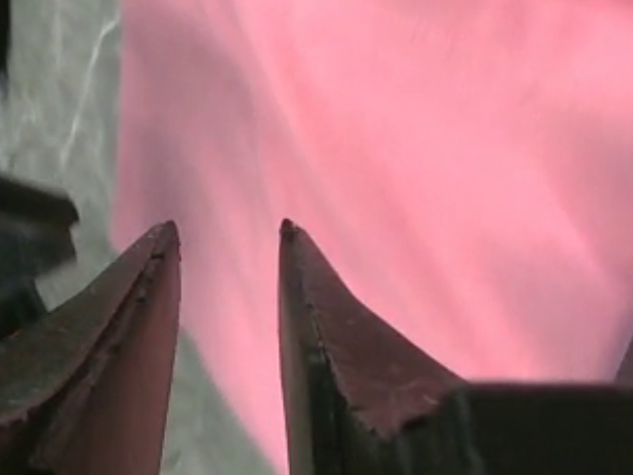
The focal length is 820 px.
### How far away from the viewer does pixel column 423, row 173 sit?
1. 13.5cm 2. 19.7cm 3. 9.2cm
2.

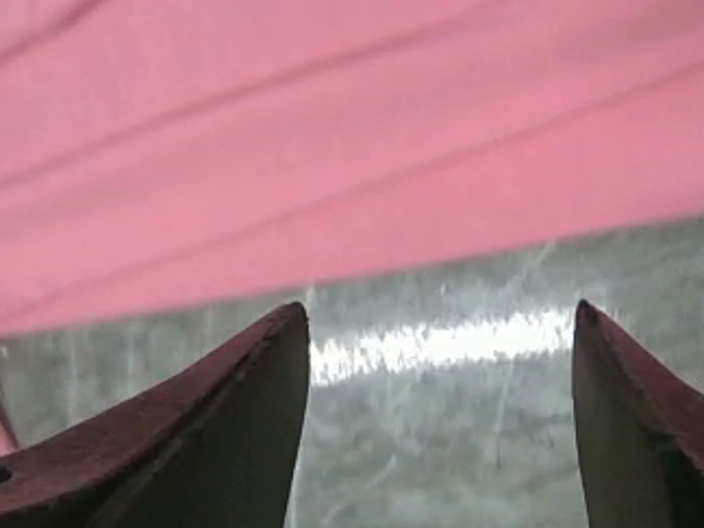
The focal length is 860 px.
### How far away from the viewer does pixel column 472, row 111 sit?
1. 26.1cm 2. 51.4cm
1.

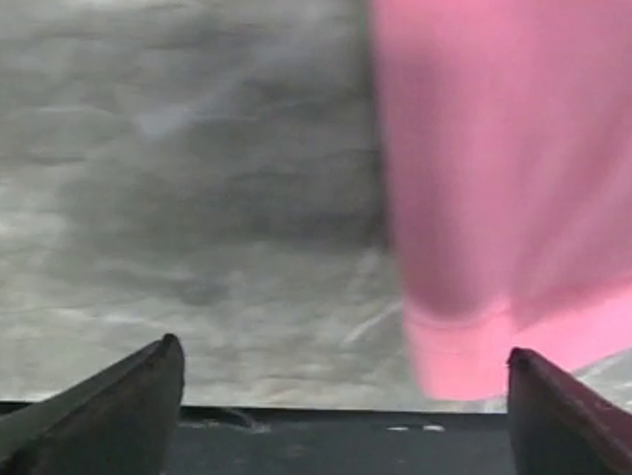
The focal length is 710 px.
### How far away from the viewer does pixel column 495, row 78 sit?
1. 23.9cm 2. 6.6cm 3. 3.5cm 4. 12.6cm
4.

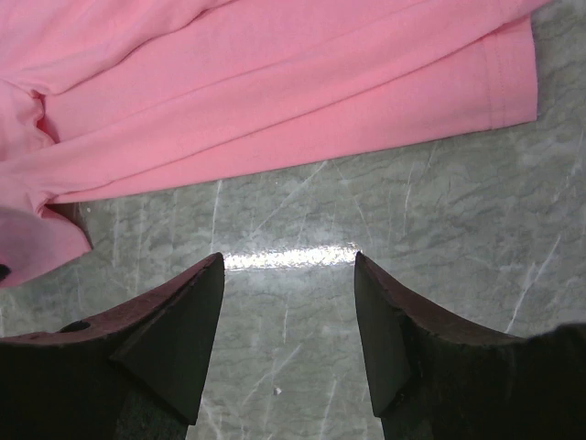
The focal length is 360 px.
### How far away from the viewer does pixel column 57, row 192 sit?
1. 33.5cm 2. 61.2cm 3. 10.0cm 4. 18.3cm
1.

